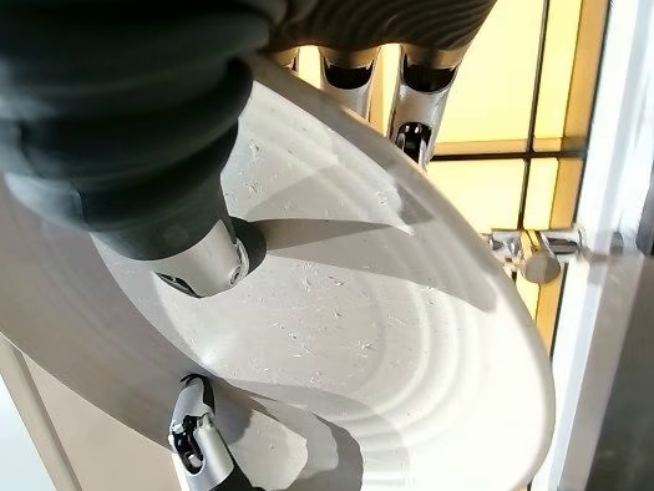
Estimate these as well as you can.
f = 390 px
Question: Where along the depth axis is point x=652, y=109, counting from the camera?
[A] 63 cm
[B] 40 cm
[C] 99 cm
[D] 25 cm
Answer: B

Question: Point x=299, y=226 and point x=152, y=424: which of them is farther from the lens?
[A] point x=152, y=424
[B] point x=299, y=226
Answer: A

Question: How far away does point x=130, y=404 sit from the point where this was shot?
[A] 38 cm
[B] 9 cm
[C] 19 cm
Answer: C

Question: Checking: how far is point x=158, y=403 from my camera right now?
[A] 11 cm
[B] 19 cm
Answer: B

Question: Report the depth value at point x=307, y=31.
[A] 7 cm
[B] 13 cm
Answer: A

